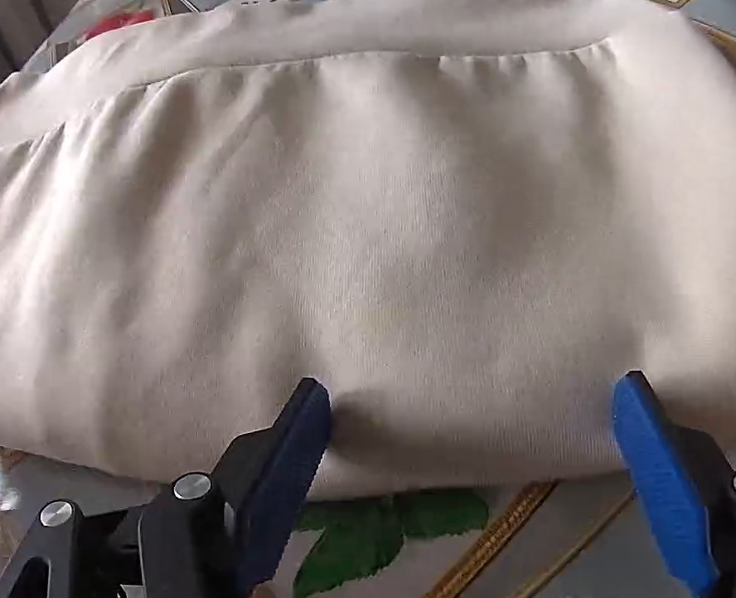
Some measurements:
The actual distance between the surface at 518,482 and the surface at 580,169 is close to eleven centimetres.
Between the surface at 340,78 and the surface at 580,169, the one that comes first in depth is the surface at 580,169.
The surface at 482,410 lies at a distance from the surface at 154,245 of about twelve centimetres.
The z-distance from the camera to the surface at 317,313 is fourteen centimetres.
